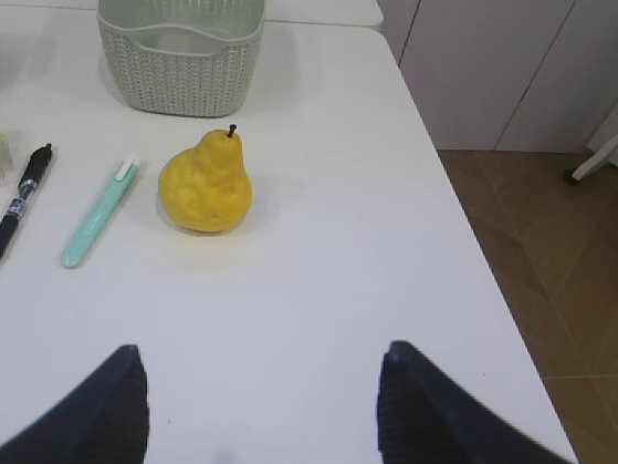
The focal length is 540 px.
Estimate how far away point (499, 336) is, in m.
0.410
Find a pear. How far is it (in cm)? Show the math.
Pixel: (206, 183)
Edges: (195, 145), (215, 233)
Apparent size = sqrt((215 - 195)^2 + (233 - 145)^2) = 90 px
True size ≈ 7.0 cm
Distance = focal length * true size / apparent size = 540 * 7.0 / 90 = 42.0 cm
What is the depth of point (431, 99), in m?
1.551
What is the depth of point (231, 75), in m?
0.505
